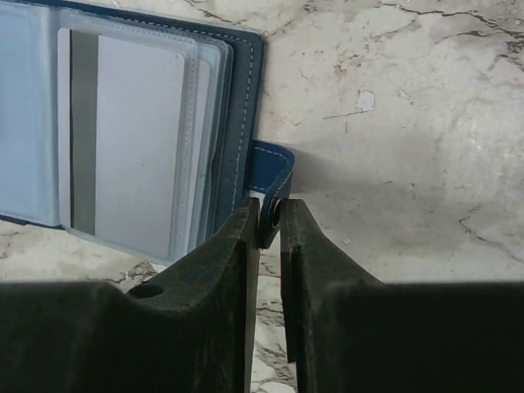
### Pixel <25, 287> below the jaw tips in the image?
yes

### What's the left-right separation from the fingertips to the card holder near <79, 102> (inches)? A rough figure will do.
3 to the left

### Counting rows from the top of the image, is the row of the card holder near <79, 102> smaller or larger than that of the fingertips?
smaller

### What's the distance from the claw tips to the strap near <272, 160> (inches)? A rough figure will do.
1

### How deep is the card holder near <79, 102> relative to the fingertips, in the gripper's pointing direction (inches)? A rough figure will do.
2

